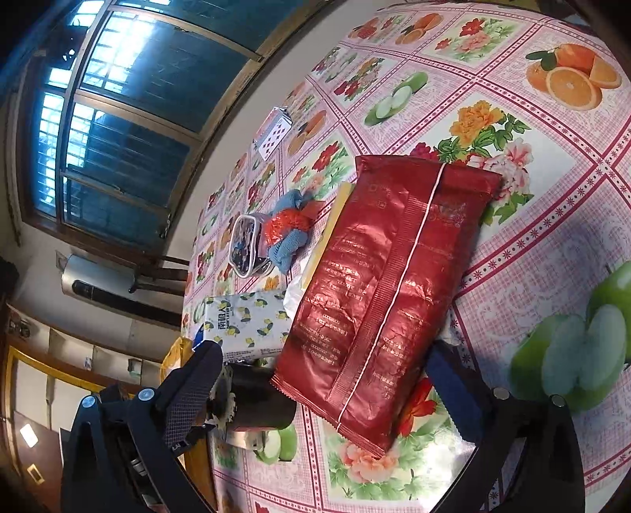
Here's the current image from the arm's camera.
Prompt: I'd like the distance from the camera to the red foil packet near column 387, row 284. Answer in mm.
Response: 107 mm from the camera.

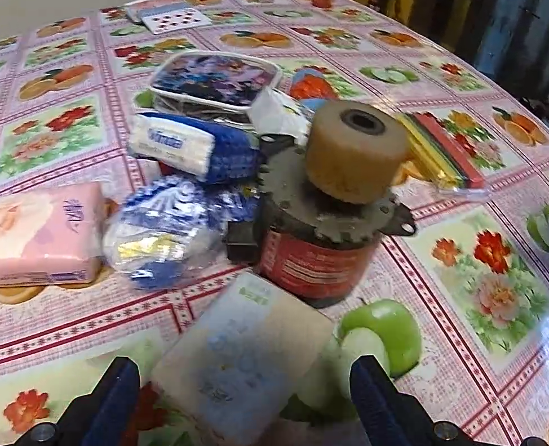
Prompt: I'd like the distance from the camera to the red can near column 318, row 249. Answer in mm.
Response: 129 mm from the camera.

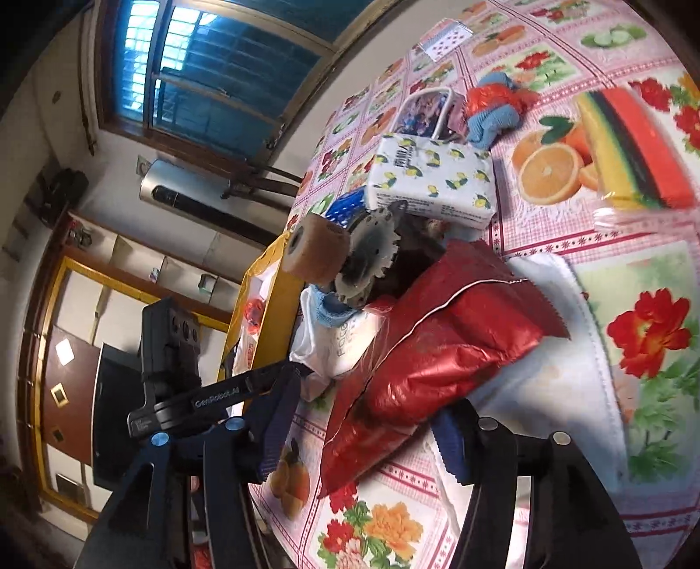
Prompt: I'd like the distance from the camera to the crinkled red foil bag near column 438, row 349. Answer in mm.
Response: 81 mm from the camera.

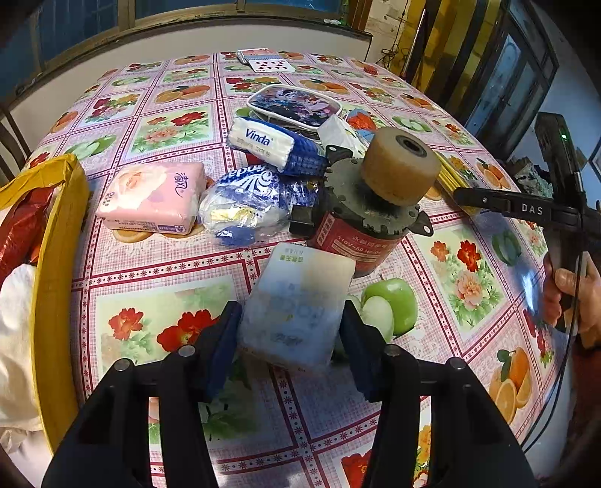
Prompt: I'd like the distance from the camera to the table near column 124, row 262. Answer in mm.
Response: 130 mm from the camera.

